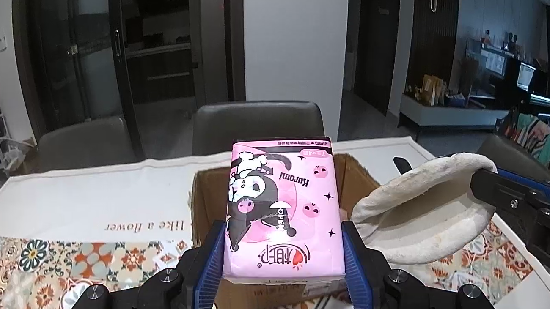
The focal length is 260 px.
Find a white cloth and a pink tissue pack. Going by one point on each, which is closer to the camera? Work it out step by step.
White cloth: at (423, 215), depth ≈ 14.0 cm
Pink tissue pack: at (284, 231), depth ≈ 10.3 cm
Depths: 10.3 < 14.0
Answer: pink tissue pack
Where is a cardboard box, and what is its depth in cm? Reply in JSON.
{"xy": [354, 183], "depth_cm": 37.6}
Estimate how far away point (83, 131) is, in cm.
60.9
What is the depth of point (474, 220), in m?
0.122
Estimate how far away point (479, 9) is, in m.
2.009
